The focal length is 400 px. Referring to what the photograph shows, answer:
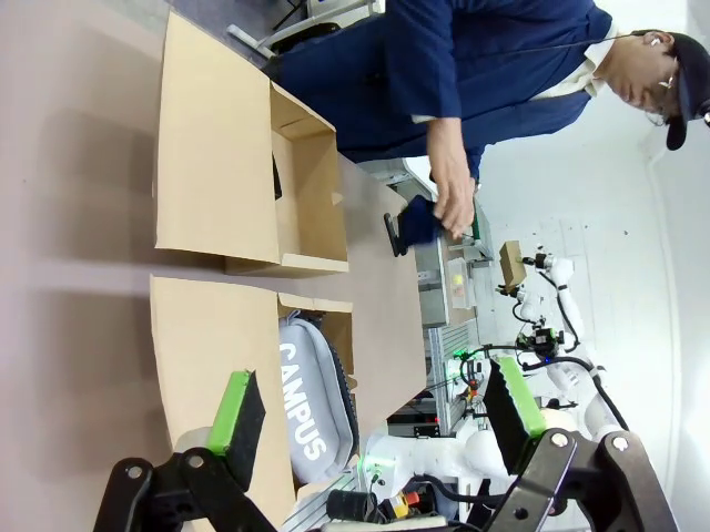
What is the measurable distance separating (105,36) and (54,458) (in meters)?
0.427

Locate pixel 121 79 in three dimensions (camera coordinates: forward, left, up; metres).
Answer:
(0.352, 0.255, 0.210)

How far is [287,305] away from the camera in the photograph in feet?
1.487

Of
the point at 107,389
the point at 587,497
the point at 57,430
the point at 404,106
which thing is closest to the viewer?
the point at 587,497

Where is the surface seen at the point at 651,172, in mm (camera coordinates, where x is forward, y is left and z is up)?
(2942, -2757, 926)

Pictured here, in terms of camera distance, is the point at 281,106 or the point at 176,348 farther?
the point at 281,106

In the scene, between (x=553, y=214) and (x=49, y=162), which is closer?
(x=49, y=162)

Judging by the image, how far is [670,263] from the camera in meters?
2.767

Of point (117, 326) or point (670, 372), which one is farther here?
point (670, 372)

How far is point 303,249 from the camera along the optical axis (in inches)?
25.60

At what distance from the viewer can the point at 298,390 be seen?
0.465 metres

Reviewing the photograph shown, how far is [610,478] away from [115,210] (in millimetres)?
419

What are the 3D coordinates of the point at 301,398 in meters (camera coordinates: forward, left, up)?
(0.464, 0.065, -0.152)

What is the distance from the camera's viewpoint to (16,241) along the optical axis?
0.246m

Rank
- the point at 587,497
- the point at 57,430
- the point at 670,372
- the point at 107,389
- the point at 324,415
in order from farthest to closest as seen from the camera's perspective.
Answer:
the point at 670,372 > the point at 324,415 > the point at 107,389 > the point at 57,430 > the point at 587,497

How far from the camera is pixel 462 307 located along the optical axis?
2.182 metres

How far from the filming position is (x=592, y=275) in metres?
3.172

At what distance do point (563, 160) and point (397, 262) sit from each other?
316.8cm

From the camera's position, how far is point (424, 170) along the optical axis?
5.213 feet

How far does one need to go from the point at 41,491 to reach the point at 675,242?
12.861ft

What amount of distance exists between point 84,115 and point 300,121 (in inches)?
13.60

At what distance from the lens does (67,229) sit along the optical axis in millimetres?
295

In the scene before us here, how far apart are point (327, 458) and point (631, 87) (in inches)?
33.24
